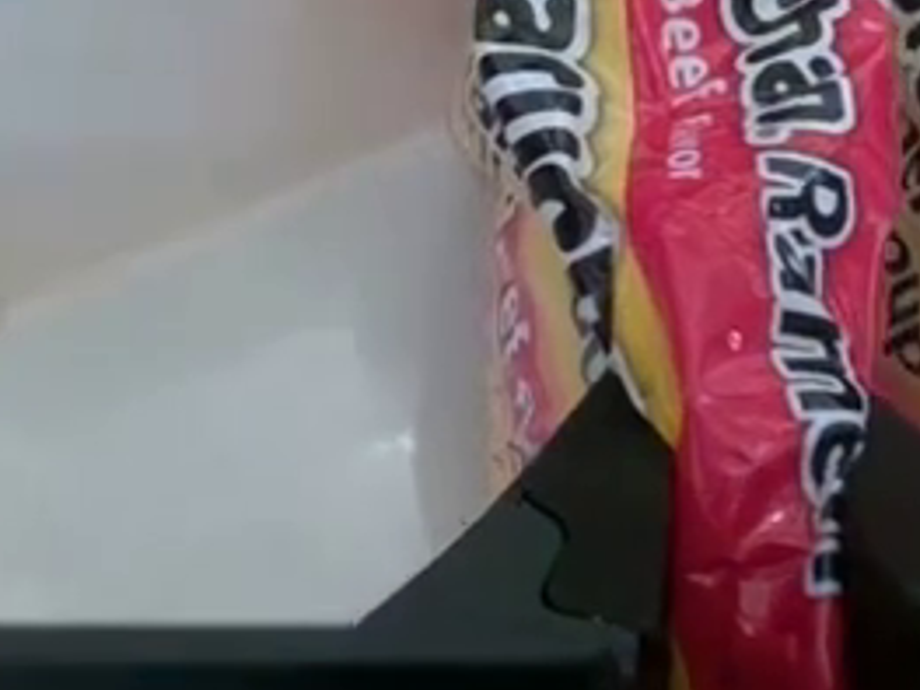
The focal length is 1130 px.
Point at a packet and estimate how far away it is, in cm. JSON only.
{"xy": [683, 57], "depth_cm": 10.7}
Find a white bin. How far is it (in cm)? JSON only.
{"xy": [22, 253], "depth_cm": 19.2}
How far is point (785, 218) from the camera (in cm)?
9.5
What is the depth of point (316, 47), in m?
0.19
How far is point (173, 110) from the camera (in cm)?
18.5
